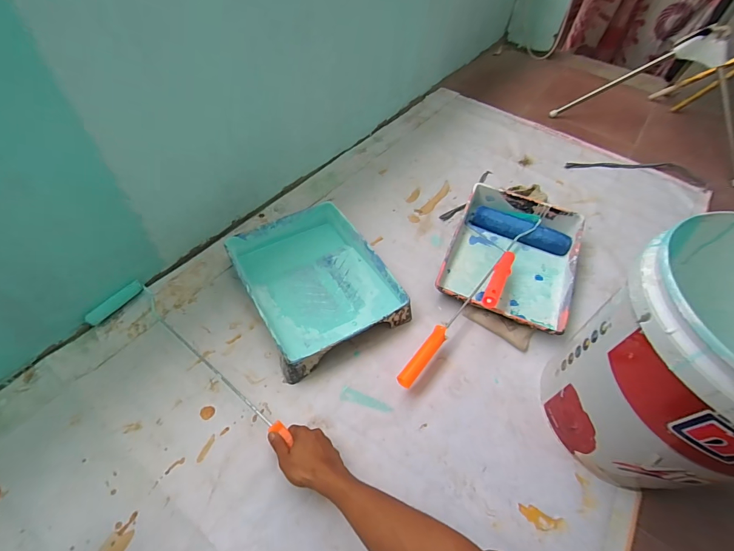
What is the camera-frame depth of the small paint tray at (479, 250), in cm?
87.3
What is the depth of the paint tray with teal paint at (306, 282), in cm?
79.2
